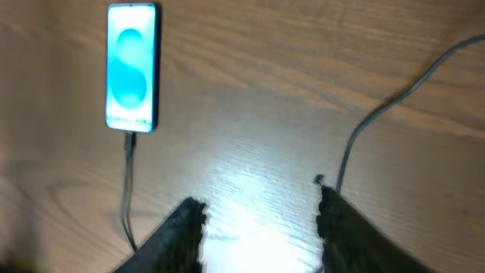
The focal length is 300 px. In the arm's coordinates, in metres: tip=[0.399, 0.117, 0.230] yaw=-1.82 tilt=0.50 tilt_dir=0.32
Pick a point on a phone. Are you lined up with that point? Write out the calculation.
Phone: pixel (132, 67)
Spot straight below the gripper: (312, 138)
Offset right in the picture ≈ -0.219 m
Offset up in the picture ≈ 0.081 m
Picture right, in the arm's axes = (cos(yaw), sin(yaw)) = (cos(-1.82), sin(-1.82)) = (-0.247, -0.969)
Picture up, in the arm's axes = (-sin(yaw), cos(yaw)) = (0.969, -0.247)
Move = offset right * picture right + offset up * picture up = -0.219 * (-0.247, -0.969) + 0.081 * (0.969, -0.247) = (0.133, 0.192) m
Target = tip + move = (0.399, 0.117) + (0.133, 0.192) = (0.532, 0.309) m
Length of the move = sqrt(0.133^2 + 0.192^2) = 0.234 m
Lined up (within 0.02 m)? 0.234 >= 0.02, so no
